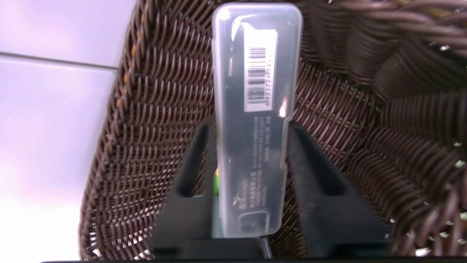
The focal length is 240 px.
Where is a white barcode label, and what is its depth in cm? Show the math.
Position in the image: (260, 38)
Endpoints: (260, 30), (260, 111)
Span in pixels = 111 - 30 = 81 px
Real span ~ 4.1 cm
Distance from the camera = focal length * real span / span in pixels = 240 * 4.1 / 81 = 12.1 cm
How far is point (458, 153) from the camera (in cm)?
9.6
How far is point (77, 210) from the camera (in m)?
0.236
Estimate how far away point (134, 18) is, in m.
0.149
